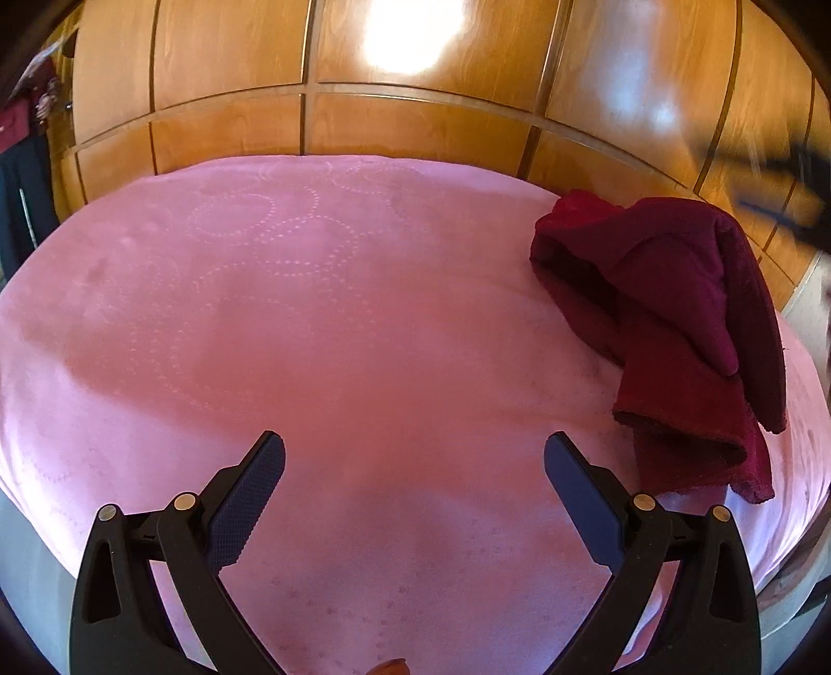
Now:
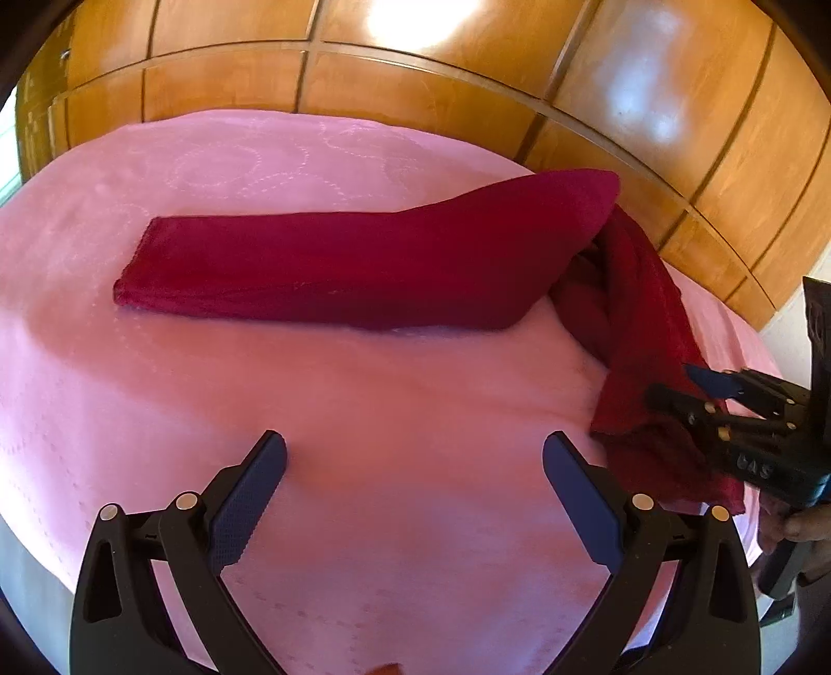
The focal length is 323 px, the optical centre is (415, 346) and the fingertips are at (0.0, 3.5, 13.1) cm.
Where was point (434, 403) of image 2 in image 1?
[439, 413]
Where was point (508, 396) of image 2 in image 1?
[514, 404]
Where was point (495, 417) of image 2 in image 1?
[501, 424]
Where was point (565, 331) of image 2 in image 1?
[575, 338]
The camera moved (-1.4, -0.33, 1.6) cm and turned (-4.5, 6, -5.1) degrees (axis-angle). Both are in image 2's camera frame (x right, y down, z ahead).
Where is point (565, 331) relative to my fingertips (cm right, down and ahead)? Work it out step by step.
Match in image 1: (575, 338)
Lens distortion: small
With the camera's turn undone = (575, 338) rotated by (4.5, -6, 5.1) degrees = (536, 326)
Shift in x = 536 - 565 = -29 px
Pixels from centre = 536 - 415 = 121 px
Depth = (focal length * move right - pixels from centre * move ahead) / shift = (323 * (-1.4) - 121 * 1.6) / (-29) = (-452.2 - 193.6) / (-29) = -645.8 / (-29) = 22.3 cm
Right of the camera: about 11.2 cm
Down from the camera: about -1.1 cm
Offset = (right, down, depth) - fingertips = (11.2, -1.1, 22.3) - (0.0, 3.5, 13.1) = (11.2, -4.6, 9.2) cm
Between the fingers? no
